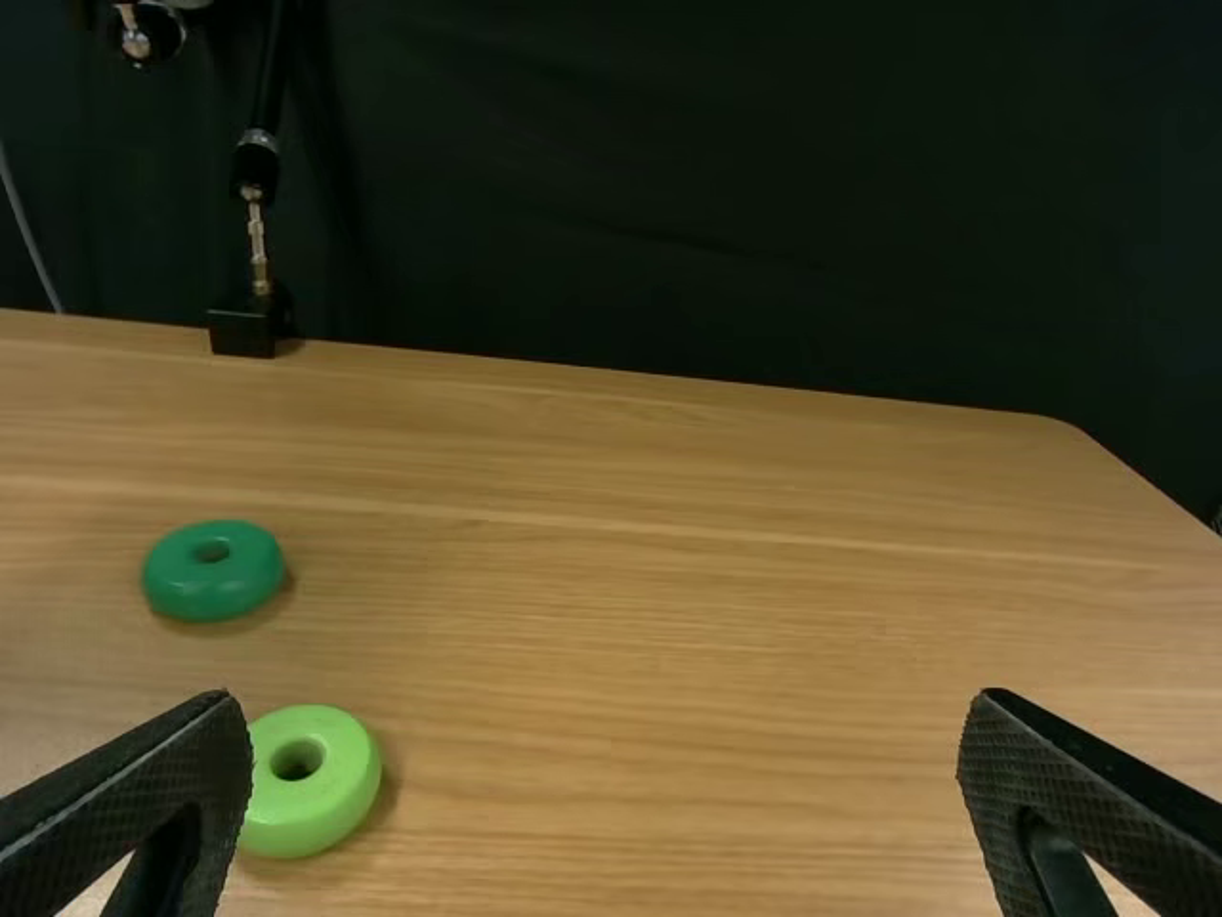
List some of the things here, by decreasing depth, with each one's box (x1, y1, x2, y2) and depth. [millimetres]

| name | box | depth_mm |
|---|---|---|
| dark green ring | [141, 520, 286, 623] | 322 |
| light green ring | [239, 705, 382, 858] | 232 |

